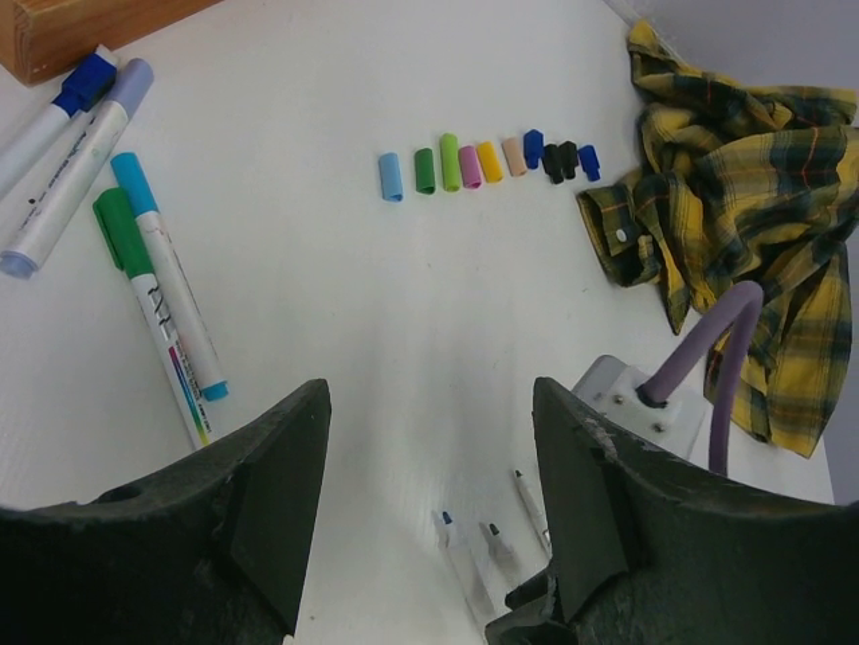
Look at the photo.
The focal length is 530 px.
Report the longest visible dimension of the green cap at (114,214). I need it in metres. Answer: around 0.041m
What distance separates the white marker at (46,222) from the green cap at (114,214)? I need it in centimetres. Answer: around 2.6cm
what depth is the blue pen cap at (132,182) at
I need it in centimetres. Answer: around 24.0cm
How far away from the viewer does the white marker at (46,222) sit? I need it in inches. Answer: around 8.4in
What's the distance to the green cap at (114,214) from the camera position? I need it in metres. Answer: around 0.232m
